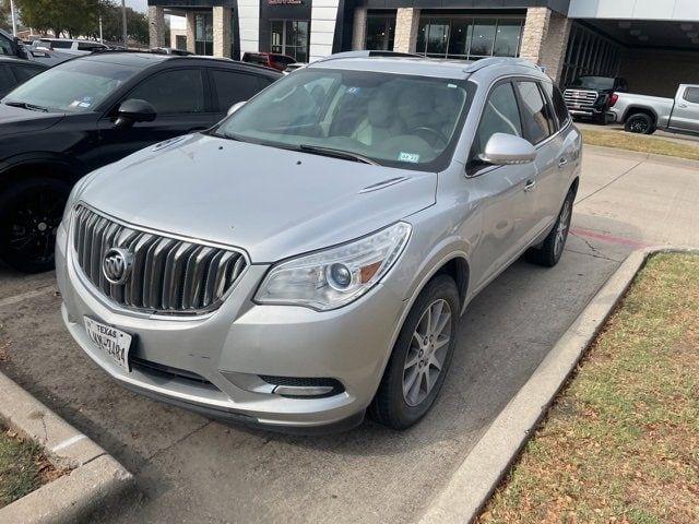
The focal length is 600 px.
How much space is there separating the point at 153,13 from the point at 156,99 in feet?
128

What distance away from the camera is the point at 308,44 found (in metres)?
33.4

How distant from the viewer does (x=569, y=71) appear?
31891 millimetres

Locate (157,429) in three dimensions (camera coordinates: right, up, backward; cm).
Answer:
(-94, -82, -293)

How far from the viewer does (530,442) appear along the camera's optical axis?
2.95 metres

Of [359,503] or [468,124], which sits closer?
[359,503]

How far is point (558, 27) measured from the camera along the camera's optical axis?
27891mm

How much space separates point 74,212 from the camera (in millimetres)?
2996

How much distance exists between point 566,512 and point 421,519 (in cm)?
64

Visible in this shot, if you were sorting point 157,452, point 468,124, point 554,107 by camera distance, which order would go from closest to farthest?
point 157,452
point 468,124
point 554,107

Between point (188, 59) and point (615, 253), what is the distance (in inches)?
190

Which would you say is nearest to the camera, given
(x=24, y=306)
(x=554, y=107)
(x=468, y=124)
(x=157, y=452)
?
(x=157, y=452)

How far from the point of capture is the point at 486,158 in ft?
10.9

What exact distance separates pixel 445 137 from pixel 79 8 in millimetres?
50268

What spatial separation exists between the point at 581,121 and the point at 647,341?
23518mm

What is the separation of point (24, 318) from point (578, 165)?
4874mm

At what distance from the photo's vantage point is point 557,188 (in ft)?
16.4

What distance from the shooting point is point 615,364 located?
12.4 ft

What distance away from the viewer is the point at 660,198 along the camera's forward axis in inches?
383

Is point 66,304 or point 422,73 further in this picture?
point 422,73

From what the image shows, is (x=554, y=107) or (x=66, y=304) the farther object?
(x=554, y=107)

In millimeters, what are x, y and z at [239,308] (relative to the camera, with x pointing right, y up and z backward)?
(-436, -184, -2369)

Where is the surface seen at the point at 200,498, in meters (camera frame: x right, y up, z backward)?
(-0.63, -1.00, -2.52)
